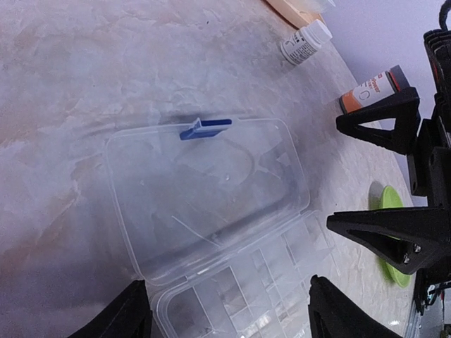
Query: In a top-to-bottom list of what's in the photo, would the lid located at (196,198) be placed after the small white bottle located at (309,39)?
Result: Yes.
Query: Reading this photo right to left, which comes first, the lid or the small white bottle located at (309,39)?
Result: The small white bottle.
Query: Is this statement true or false: the small white bottle located at (309,39) is not to the left of the lid?
Result: True.
Query: Moving the small white bottle located at (309,39) and the lid only sideways so that one eclipses the other as seen from the camera, which gets eclipsed, the small white bottle located at (309,39) or the lid?
Result: The small white bottle.
